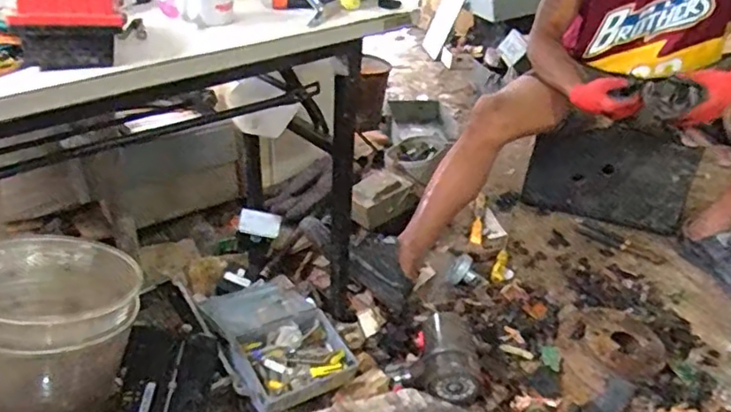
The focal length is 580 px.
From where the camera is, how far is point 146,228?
1498mm

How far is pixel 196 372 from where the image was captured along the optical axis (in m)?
1.024

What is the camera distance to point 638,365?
49.01 inches

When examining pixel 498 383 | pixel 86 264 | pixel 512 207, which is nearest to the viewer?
pixel 86 264

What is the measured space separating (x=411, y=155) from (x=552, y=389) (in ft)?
2.585

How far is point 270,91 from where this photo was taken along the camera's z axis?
1.109 metres

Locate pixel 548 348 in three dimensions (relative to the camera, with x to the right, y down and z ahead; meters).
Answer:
(0.380, 0.298, 1.285)

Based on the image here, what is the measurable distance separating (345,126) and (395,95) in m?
1.372

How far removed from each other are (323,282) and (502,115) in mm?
596

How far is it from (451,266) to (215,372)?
658 mm

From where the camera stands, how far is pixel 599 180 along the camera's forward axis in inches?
65.05

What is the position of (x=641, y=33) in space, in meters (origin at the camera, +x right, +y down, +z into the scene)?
(0.674, -0.427, 1.480)

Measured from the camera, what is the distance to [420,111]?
7.305ft

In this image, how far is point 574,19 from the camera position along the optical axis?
5.008ft

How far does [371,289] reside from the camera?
1302 mm

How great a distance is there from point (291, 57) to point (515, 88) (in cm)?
80.6

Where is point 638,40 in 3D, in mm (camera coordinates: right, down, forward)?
(670, -411, 1487)

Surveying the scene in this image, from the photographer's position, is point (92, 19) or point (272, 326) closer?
point (92, 19)

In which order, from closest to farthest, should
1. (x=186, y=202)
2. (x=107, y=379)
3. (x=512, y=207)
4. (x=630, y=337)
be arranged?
(x=107, y=379) < (x=630, y=337) < (x=186, y=202) < (x=512, y=207)

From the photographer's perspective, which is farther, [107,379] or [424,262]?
[424,262]

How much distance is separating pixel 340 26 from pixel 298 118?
308 millimetres

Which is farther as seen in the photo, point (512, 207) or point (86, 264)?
point (512, 207)

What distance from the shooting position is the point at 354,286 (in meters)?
1.349
